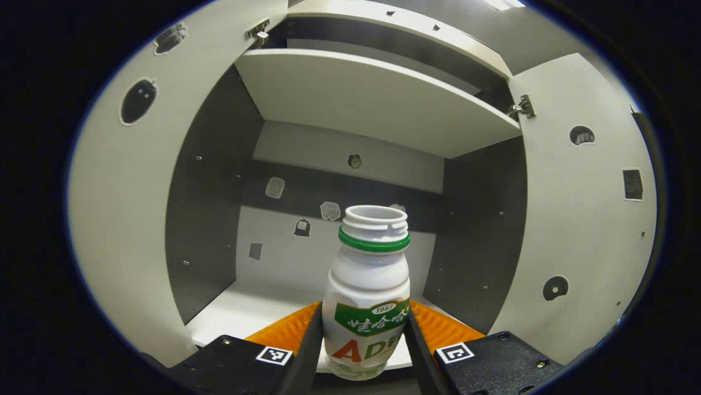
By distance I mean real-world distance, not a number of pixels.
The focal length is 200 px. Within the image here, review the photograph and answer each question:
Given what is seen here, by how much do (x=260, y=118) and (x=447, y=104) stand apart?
374mm

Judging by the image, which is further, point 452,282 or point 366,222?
point 452,282

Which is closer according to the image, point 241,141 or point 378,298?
point 378,298

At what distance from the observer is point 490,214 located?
0.297 metres

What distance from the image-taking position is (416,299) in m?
0.417

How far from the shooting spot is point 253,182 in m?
0.394

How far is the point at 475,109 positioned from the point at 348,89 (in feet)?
0.667

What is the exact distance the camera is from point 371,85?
249 millimetres

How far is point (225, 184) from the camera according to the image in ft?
0.974

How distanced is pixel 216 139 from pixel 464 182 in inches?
18.88

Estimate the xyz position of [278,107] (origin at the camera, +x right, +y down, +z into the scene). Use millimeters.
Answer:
(-148, -207, 347)

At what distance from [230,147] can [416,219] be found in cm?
42.3

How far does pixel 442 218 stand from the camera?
44.5 centimetres

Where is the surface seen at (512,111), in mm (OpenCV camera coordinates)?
(287, -182, 236)

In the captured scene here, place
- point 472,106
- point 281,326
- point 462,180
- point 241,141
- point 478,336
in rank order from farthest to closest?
point 462,180, point 241,141, point 472,106, point 281,326, point 478,336

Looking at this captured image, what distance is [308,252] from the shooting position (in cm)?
40.2

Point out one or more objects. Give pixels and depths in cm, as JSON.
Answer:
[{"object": "cabinet", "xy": [215, 184], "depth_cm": 25.9}, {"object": "bottle", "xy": [368, 296], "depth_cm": 8.0}]

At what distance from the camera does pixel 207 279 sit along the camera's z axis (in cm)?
23.0
